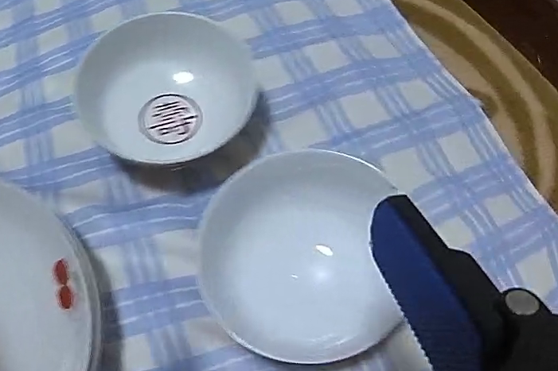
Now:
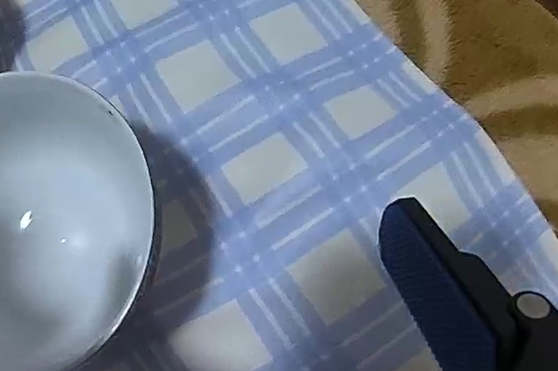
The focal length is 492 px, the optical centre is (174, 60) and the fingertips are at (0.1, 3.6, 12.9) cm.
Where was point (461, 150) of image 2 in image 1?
[556, 241]
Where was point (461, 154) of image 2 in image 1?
[556, 244]
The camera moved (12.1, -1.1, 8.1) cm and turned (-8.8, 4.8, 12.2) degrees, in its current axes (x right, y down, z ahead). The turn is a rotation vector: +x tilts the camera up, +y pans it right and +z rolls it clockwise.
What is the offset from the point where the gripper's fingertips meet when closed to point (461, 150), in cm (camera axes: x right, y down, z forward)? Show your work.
In image 1: (556, 241)
Lens distortion: too large to triangulate
Depth by eye ~ 18.2 cm
Right of the camera ~ 12.3 cm
Down from the camera ~ 3.9 cm
Offset = (right, down, depth) - fingertips = (12.3, 3.9, 18.2) - (0.1, 3.6, 12.9) = (12.2, 0.3, 5.3) cm
If I closed now, would that point be between the fingertips? no
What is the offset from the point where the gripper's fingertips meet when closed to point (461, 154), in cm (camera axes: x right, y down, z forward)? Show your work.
In image 1: (556, 244)
Lens distortion: too large to triangulate
Depth by eye ~ 18.1 cm
Right of the camera ~ 12.2 cm
Down from the camera ~ 4.0 cm
Offset = (right, down, depth) - fingertips = (12.2, 4.0, 18.1) - (0.1, 3.6, 12.9) = (12.1, 0.4, 5.2) cm
If I closed now, would that point be between the fingertips? no
